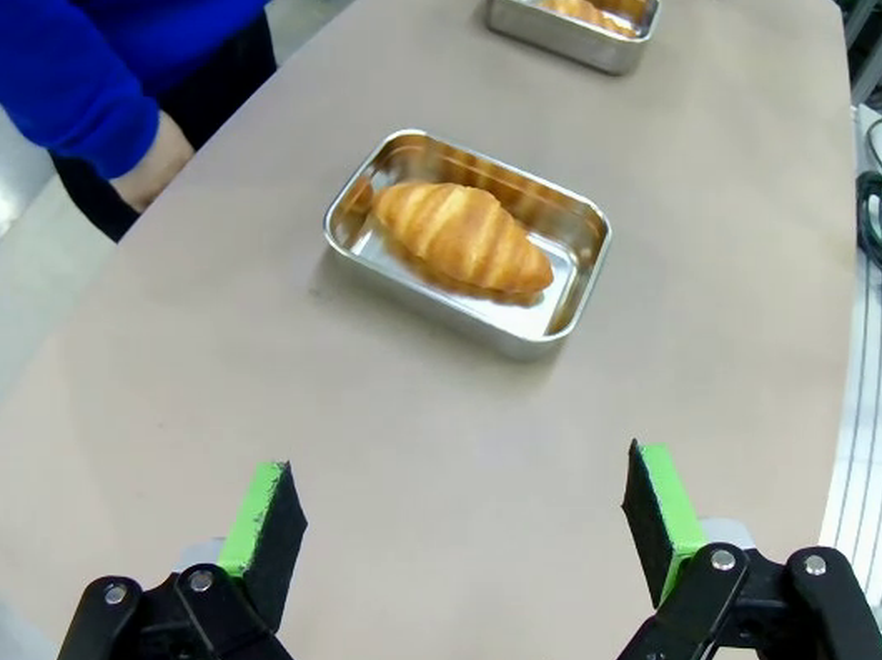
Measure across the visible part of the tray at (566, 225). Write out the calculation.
True span ~ 12.5 cm
Edge pixels: (428, 313), (504, 163)
Span in pixels = sqrt((504 - 428)**2 + (313 - 163)**2) = 168 px
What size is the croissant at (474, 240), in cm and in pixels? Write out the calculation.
True span ~ 13.5 cm
Edge pixels: (395, 185), (543, 287)
Span in pixels = sqrt((543 - 395)**2 + (287 - 185)**2) = 180 px
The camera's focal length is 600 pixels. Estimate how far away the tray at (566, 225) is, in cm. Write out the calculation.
Depth = focal length * true span / span in pixels = 600 * 12.5 / 168 = 44.6 cm
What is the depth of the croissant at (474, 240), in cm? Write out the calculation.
Depth = focal length * true span / span in pixels = 600 * 13.5 / 180 = 45.0 cm
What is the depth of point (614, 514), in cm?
37.5
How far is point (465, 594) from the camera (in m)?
0.342
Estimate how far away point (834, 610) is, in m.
0.074
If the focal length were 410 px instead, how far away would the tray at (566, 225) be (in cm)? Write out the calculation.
Depth = focal length * true span / span in pixels = 410 * 12.5 / 168 = 30.5 cm
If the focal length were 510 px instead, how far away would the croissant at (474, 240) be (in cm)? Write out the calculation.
Depth = focal length * true span / span in pixels = 510 * 13.5 / 180 = 38.2 cm
